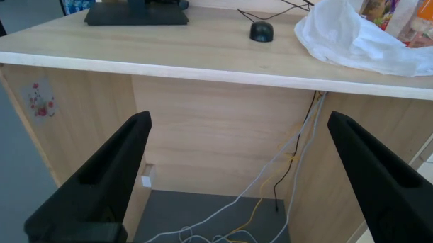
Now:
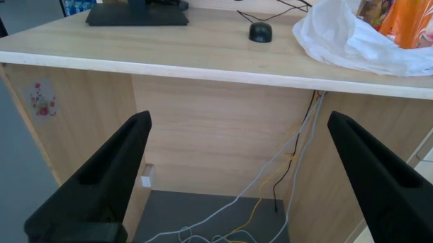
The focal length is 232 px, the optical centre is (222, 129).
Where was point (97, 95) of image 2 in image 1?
[96, 96]
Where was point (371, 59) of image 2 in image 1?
[377, 59]
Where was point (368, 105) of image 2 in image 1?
[370, 106]
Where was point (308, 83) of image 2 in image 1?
[310, 84]
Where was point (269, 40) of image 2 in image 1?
[270, 40]
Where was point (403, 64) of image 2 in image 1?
[408, 65]
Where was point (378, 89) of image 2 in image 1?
[381, 90]
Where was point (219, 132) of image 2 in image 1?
[219, 132]
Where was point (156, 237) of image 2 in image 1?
[156, 237]
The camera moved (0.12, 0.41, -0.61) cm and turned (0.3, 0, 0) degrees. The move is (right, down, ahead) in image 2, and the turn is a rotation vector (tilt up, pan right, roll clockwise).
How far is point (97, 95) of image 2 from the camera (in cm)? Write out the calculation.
Same point in image 1: (96, 96)
Lens distortion: small
With the camera's turn undone = (96, 96) rotated by (-0.3, 0, 0) degrees = (96, 97)
Disparity in y = 97 - 95 = 2 px, too small to triangulate
Estimated depth ~ 66.6 cm
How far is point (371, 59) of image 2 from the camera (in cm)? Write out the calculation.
Same point in image 1: (377, 59)
Lens distortion: small
With the camera's turn undone = (377, 59) rotated by (-0.3, 0, 0) degrees = (377, 60)
Disparity in x = 377 - 371 = 6 px, too small to triangulate
Estimated depth ~ 35.0 cm
